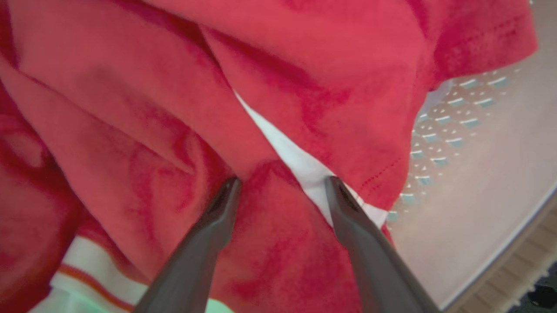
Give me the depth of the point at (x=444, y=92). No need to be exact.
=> 21 cm
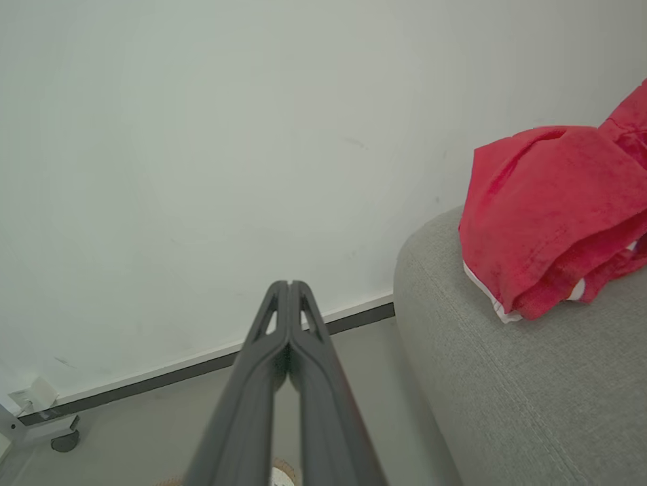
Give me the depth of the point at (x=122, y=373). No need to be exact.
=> 83 cm
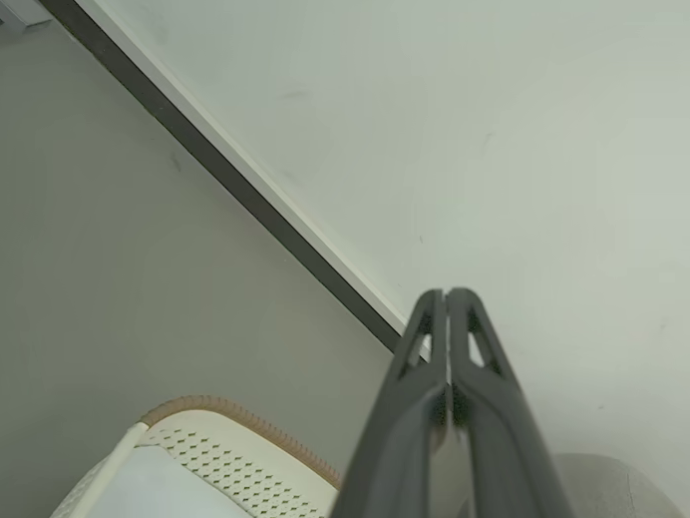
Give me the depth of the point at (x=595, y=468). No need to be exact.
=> 61 cm
